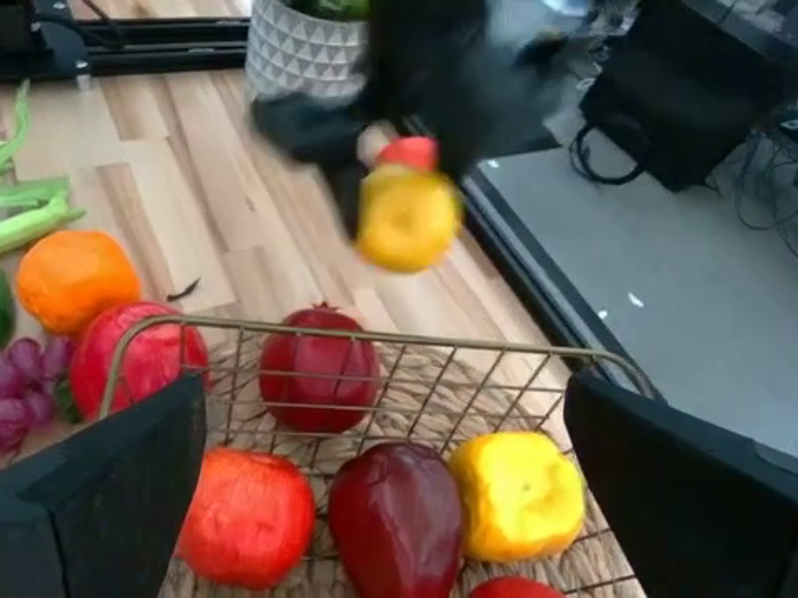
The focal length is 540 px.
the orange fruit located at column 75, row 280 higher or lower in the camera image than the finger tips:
Higher
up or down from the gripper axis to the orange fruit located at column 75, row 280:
Down
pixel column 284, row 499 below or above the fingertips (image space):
Below
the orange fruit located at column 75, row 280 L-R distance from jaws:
Left: 17.8 cm
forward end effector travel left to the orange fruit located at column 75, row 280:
22.3 cm
